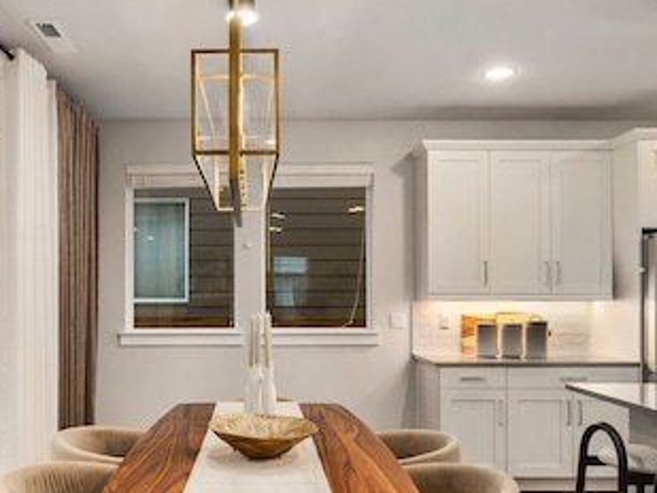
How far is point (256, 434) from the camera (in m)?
2.26
